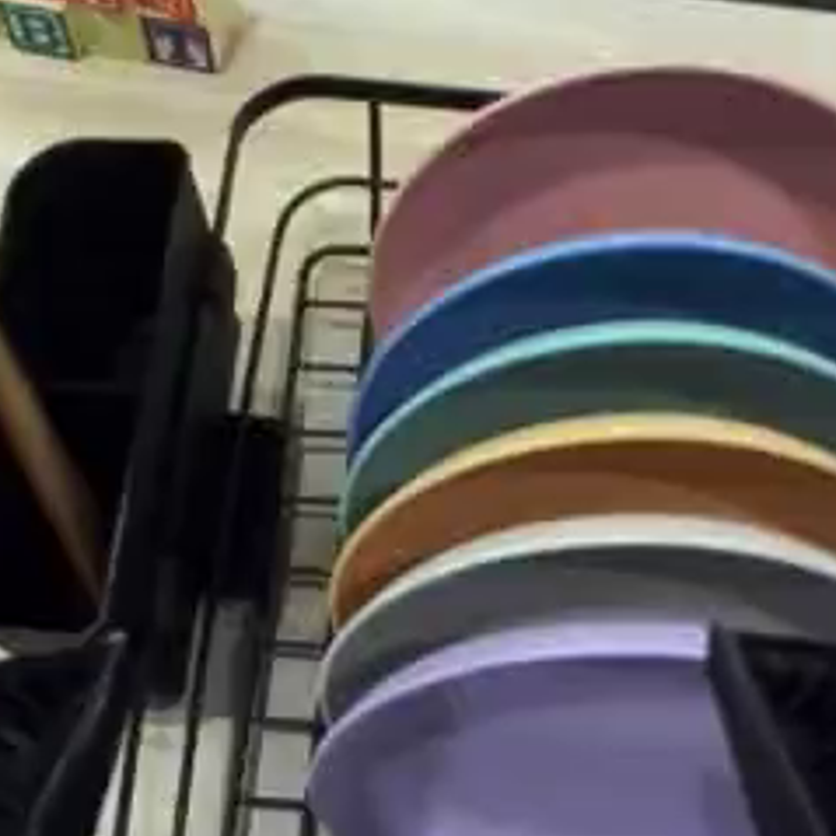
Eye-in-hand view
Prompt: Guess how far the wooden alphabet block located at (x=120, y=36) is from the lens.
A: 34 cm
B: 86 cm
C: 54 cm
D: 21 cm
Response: C: 54 cm

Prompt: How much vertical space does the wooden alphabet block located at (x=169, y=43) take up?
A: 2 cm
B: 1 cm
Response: A: 2 cm

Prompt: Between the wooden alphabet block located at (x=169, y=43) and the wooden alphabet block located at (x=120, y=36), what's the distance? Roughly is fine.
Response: 2 cm

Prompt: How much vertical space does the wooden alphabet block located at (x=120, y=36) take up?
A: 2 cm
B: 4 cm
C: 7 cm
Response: A: 2 cm

